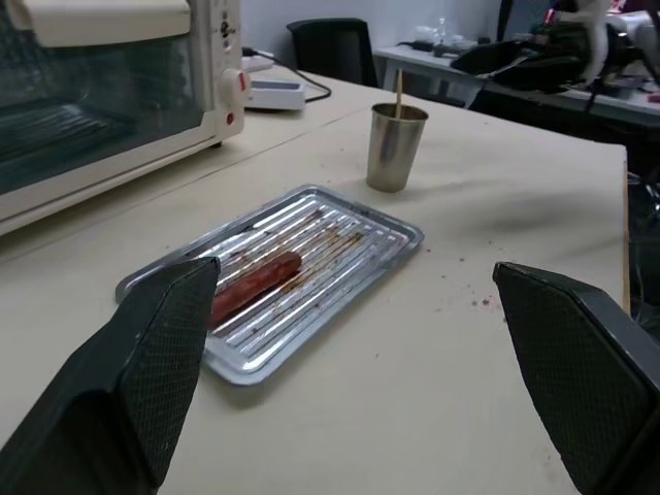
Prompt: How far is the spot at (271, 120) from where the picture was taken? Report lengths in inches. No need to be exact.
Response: 24 in.

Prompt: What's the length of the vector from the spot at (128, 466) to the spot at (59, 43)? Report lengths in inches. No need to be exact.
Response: 13 in.

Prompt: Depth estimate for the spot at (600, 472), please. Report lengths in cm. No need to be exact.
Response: 7 cm.

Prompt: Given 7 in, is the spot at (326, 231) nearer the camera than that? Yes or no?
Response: No.

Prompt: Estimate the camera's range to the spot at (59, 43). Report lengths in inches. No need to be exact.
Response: 12 in.

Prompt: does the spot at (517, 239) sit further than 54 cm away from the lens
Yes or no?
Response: No.

